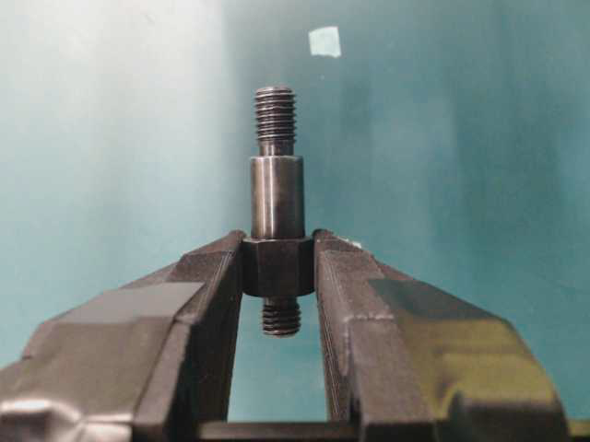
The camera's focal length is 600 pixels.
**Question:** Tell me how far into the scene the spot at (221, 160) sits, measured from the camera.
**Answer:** ~231 mm

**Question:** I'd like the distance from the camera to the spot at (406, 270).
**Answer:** ~217 mm

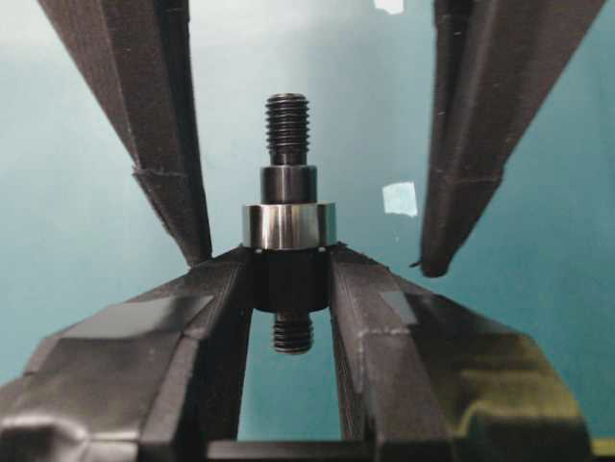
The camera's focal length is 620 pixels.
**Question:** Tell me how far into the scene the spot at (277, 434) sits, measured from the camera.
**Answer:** ~205 mm

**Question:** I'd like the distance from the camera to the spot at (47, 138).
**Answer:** ~249 mm

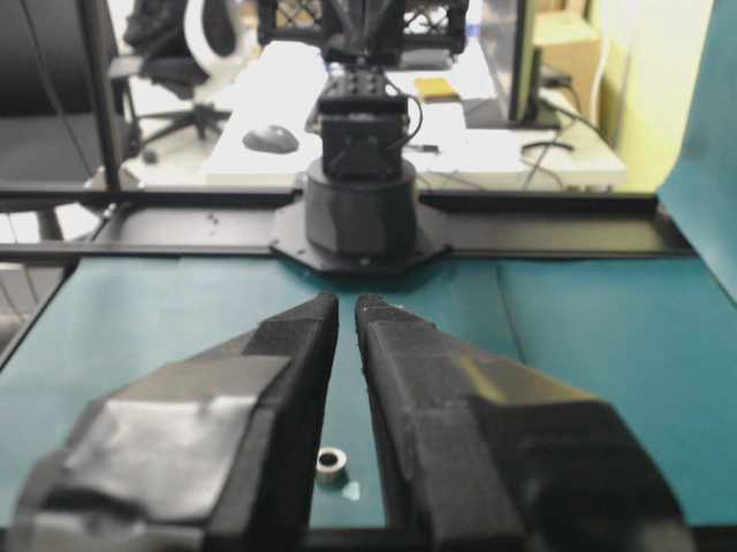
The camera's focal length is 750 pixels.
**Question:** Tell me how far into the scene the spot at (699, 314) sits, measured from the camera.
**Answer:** ~599 mm

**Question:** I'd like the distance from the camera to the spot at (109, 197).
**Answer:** ~791 mm

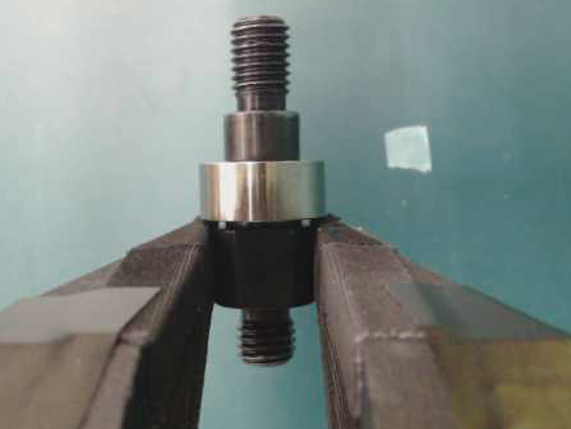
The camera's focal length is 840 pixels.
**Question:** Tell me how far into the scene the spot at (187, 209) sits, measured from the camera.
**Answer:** ~227 mm

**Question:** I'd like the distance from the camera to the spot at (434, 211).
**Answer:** ~222 mm

